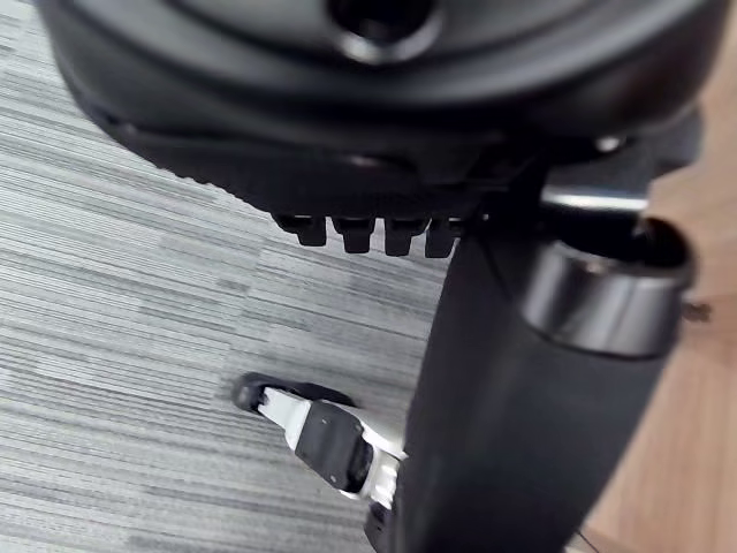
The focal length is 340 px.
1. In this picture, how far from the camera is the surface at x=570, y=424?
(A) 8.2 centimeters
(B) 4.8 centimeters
B
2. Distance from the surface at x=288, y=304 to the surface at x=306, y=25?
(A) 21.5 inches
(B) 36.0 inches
A
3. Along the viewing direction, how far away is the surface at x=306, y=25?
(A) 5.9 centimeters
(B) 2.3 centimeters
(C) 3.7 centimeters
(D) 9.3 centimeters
C
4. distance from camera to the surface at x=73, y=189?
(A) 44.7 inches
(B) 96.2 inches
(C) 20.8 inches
C
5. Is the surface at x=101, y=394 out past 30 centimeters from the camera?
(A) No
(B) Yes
B
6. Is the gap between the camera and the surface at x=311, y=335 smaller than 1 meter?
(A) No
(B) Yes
B
